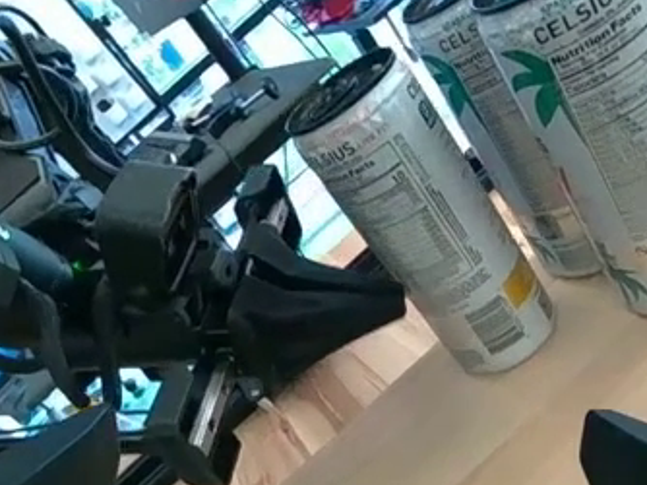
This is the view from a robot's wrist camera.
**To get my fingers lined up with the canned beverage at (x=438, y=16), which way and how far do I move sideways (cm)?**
right: 4.3cm

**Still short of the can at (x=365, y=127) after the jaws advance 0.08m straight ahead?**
yes

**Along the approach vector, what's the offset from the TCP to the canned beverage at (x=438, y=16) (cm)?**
18.7cm

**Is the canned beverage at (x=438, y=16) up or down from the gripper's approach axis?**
up

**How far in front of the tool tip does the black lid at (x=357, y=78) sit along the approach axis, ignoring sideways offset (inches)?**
6.9in

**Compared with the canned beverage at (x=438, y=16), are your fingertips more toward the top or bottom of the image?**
bottom

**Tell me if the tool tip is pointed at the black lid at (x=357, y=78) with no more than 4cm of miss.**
no

